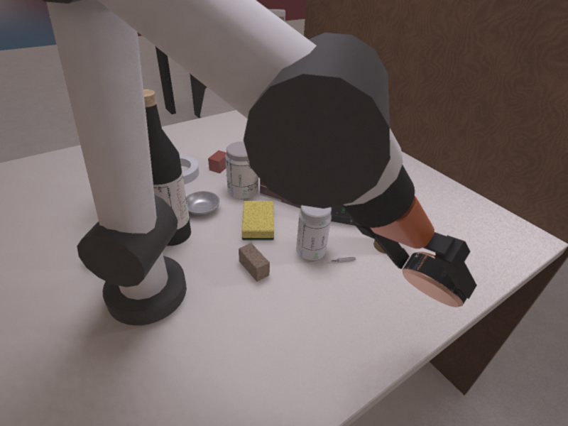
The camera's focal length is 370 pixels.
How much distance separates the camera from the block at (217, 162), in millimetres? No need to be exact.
approx. 942 mm
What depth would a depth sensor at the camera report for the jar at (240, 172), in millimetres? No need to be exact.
approx. 824 mm
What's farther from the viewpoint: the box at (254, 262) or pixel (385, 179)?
the box at (254, 262)
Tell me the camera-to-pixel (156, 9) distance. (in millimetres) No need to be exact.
approx. 279 mm
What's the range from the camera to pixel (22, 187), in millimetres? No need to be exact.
approx. 880 mm
